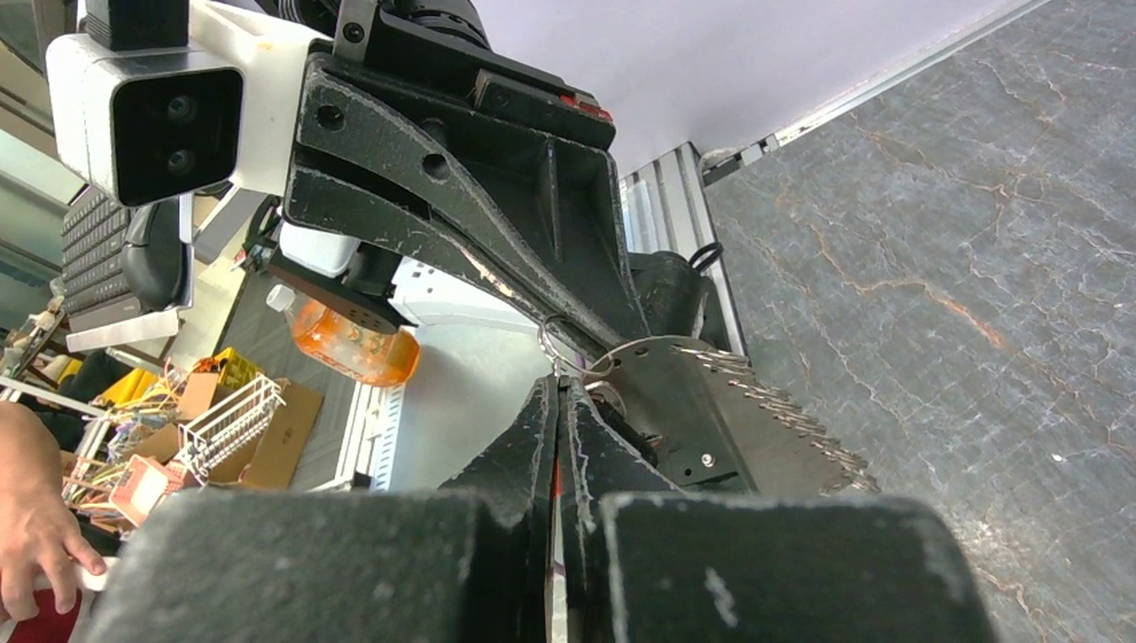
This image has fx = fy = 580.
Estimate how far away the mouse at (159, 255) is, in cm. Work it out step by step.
Actual size ~ 4.8 cm
Opposite edges: (122, 261), (183, 252)
Apparent size = sqrt((183 - 122)**2 + (261 - 252)**2) = 62 px
Depth = focal length * actual size / apparent size = 580 * 4.8 / 62 = 44.9 cm
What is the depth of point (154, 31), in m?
0.155
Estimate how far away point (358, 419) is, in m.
0.824
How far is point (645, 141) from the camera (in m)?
0.687
